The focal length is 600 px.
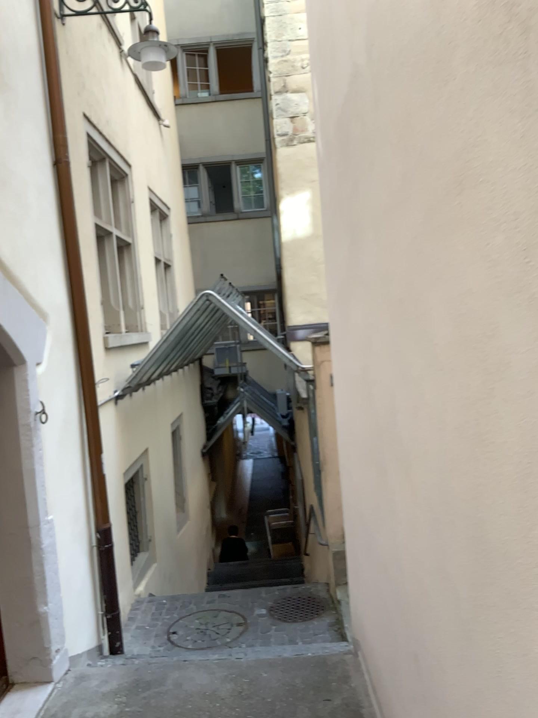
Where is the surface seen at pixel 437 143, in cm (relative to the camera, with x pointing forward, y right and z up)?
(133, 37, 47)

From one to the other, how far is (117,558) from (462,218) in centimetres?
413

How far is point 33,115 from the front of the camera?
3.49 m

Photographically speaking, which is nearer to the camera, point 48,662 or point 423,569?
point 423,569

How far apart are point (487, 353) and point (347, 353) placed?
5.93 ft

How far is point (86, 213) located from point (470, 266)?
3803 mm

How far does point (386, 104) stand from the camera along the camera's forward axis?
1.75 meters

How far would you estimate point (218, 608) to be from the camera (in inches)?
196

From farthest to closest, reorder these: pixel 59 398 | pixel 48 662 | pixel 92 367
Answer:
pixel 92 367 → pixel 59 398 → pixel 48 662

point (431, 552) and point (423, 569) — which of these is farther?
point (423, 569)

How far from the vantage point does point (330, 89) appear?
9.57 ft

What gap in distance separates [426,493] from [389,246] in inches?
29.8

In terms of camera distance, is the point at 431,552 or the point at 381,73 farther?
the point at 381,73

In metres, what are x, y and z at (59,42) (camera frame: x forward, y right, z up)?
(4.11, -1.44, 2.15)

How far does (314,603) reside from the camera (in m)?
4.94

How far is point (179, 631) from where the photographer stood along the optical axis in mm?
4344

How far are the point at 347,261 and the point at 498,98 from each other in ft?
5.77

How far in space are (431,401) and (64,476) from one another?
299 centimetres

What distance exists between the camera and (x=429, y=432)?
160cm

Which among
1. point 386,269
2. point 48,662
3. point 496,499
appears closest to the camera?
point 496,499

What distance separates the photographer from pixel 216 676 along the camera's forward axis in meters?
3.41

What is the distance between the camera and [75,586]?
12.4 feet

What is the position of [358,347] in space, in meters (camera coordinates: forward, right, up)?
(2.62, 0.39, 0.04)
